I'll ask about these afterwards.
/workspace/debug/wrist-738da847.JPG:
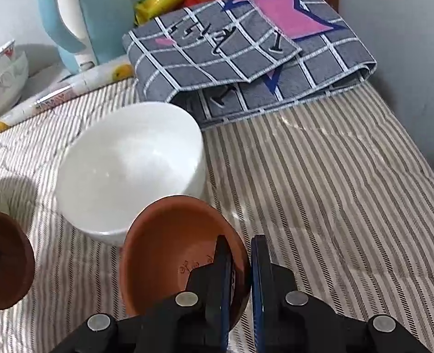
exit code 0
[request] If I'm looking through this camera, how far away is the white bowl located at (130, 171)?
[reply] Around 24.6 cm.
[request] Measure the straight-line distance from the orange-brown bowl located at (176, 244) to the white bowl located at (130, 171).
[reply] My estimate is 12.9 cm.
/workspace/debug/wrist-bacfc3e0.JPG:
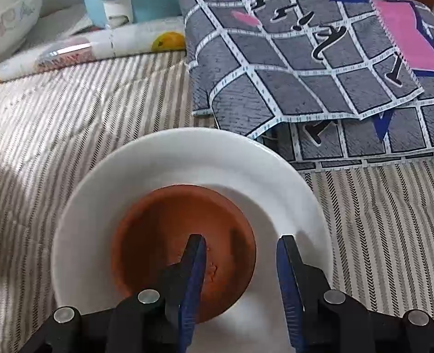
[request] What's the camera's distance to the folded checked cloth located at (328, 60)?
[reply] The camera is 19.9 cm from the folded checked cloth located at (328, 60).
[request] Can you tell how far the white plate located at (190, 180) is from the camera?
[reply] 15.3 cm or so.
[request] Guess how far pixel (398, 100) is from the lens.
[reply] Its depth is about 18.2 cm.
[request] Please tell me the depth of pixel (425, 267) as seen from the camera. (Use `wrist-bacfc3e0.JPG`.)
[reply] Its depth is about 15.1 cm.
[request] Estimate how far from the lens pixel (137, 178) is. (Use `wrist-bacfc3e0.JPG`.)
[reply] Pixel (137, 178) sits about 14.3 cm away.
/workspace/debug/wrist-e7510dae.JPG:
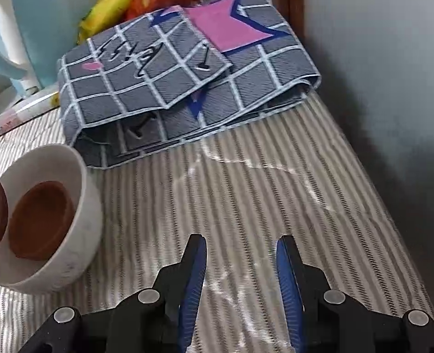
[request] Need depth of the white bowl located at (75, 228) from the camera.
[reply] It's 15.8 cm away.
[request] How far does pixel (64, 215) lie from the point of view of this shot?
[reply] 19.2 cm.
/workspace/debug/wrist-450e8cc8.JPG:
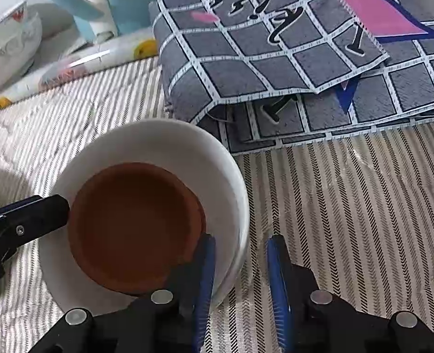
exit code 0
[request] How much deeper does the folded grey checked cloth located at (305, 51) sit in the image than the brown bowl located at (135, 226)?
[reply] That's about 6.1 cm.
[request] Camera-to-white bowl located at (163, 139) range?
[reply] Roughly 16.5 cm from the viewpoint.
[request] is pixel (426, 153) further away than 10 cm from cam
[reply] yep
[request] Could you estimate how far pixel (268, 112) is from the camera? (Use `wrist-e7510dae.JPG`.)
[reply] Pixel (268, 112) sits about 26.0 cm away.
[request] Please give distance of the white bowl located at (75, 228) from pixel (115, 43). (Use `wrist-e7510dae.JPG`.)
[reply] Looks like 22.8 cm.
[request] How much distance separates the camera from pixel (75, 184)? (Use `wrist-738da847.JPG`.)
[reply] Close to 21.2 cm.
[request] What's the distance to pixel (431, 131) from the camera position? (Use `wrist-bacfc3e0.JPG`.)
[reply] About 18.2 cm.
